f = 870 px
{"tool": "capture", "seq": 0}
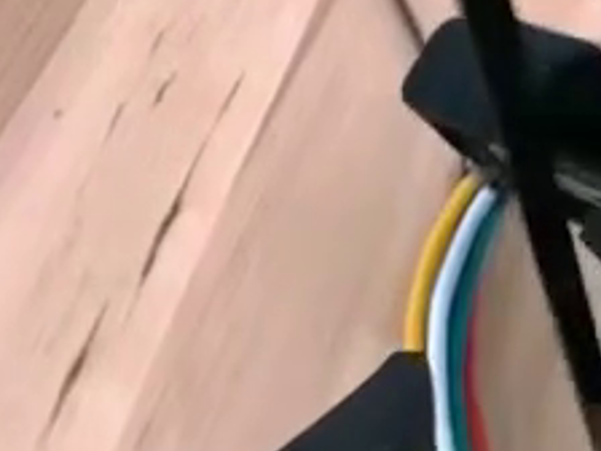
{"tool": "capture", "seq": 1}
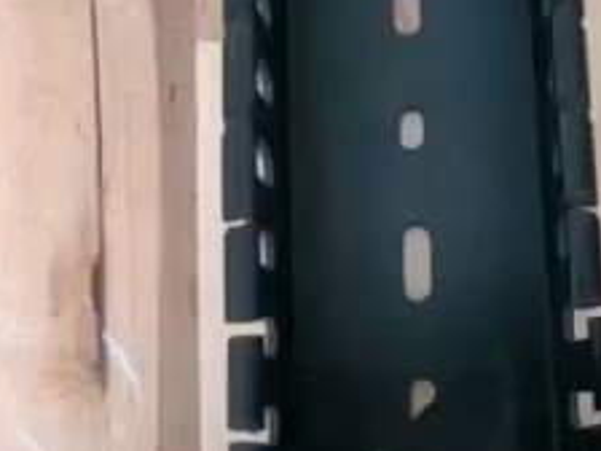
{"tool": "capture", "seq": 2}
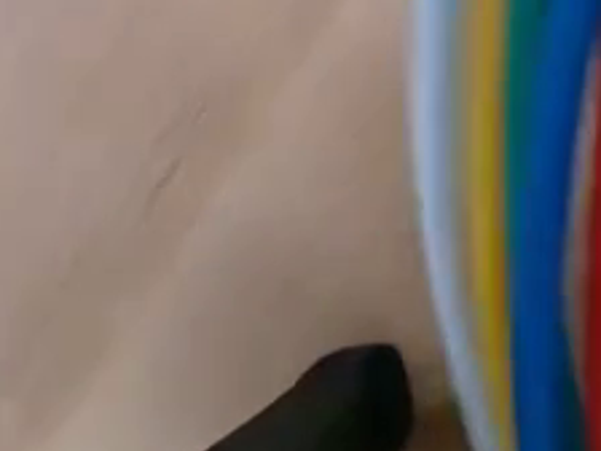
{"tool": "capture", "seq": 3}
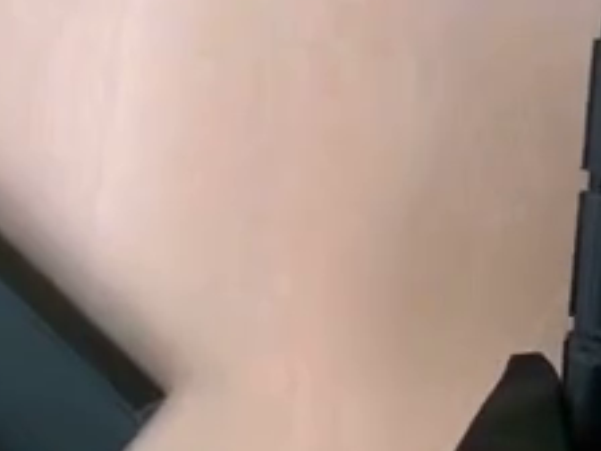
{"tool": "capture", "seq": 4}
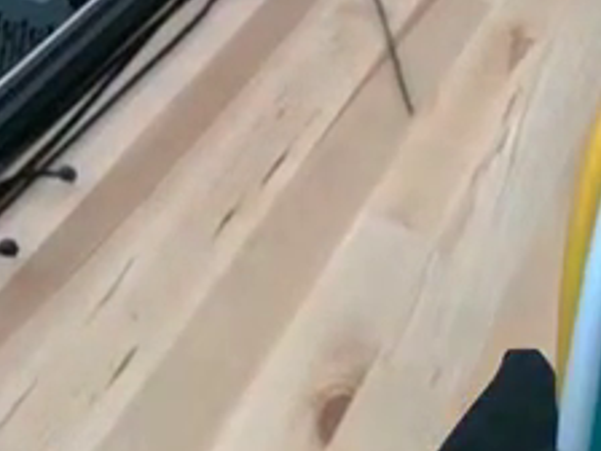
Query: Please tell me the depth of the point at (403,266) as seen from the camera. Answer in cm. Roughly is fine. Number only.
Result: 43
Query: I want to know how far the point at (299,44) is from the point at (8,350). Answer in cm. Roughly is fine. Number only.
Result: 24
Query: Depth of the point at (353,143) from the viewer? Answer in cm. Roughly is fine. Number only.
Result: 49
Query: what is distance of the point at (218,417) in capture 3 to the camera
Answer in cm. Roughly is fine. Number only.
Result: 15
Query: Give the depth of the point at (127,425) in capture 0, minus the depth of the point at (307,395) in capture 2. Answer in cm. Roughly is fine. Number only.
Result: 13
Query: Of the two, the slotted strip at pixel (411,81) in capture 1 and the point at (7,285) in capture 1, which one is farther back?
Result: point at (7,285) in capture 1
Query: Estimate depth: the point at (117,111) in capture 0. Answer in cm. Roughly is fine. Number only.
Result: 25
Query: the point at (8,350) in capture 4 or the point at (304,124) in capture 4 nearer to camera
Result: point at (8,350) in capture 4
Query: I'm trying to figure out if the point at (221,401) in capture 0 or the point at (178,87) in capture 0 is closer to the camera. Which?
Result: point at (221,401) in capture 0
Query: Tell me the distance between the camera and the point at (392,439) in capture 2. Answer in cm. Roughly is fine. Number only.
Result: 9
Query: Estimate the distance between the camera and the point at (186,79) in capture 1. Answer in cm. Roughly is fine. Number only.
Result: 17
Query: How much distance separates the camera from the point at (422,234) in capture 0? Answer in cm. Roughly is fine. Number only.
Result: 24
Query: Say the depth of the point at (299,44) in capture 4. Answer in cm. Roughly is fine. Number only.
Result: 54
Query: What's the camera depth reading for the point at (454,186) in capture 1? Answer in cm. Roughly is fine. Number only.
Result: 14
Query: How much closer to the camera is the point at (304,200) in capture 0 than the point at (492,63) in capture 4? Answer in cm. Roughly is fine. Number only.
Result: 28
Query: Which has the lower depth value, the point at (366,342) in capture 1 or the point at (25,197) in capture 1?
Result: point at (366,342) in capture 1
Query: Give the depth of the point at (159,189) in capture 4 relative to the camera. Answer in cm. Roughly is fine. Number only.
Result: 48
